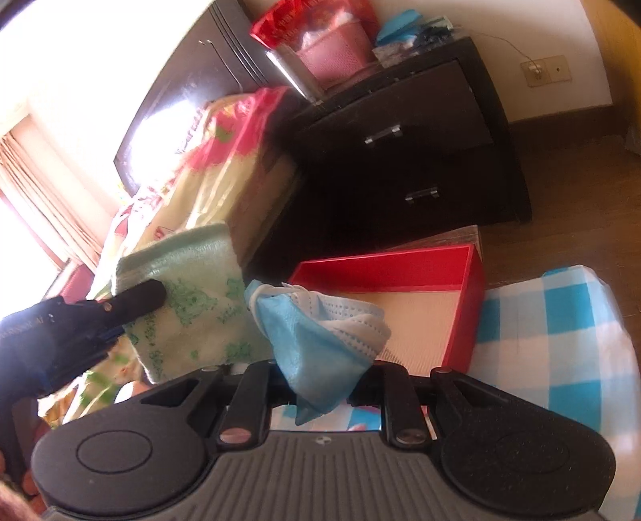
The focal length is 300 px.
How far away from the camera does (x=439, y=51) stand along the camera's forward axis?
1.408ft

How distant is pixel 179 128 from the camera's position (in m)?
1.184

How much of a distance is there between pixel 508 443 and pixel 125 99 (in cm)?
201.4

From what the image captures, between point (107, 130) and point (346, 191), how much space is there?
189.5cm

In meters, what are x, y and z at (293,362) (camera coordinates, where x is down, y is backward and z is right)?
(0.025, -0.088, -0.009)

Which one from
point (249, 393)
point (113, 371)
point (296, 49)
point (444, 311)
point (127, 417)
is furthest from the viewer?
point (296, 49)

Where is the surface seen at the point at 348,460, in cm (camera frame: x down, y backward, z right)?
(3.5, -5.0, 0.5)

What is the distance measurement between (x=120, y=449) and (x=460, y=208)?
32.58 inches

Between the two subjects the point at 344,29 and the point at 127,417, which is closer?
the point at 127,417

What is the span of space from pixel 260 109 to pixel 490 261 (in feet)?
2.419

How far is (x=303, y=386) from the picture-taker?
0.278 feet

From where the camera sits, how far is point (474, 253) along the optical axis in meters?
0.304

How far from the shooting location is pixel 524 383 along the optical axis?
0.772 ft

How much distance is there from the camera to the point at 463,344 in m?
0.273

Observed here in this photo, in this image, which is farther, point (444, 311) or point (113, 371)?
point (113, 371)

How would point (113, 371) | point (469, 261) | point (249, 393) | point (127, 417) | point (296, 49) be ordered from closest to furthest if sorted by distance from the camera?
point (127, 417) < point (249, 393) < point (469, 261) < point (113, 371) < point (296, 49)

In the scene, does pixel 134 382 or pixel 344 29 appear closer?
pixel 134 382

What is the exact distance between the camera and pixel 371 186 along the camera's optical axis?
773mm

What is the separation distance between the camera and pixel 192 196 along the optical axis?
2.475 ft

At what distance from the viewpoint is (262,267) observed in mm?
687

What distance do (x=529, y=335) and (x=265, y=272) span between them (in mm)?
566

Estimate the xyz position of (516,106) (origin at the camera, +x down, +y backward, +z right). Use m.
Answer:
(-0.585, -0.728, 0.656)

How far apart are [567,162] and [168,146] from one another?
5.709 ft
